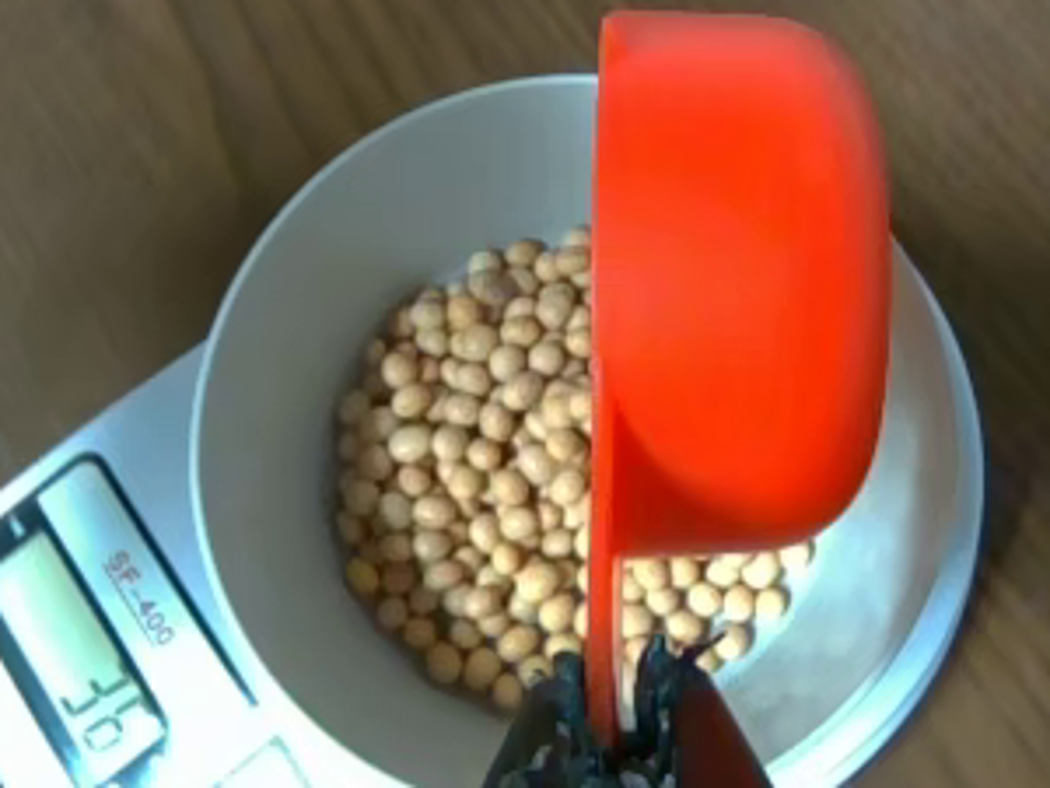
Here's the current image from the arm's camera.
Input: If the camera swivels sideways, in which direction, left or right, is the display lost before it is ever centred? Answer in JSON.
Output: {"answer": "right"}
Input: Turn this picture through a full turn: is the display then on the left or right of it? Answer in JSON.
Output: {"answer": "left"}
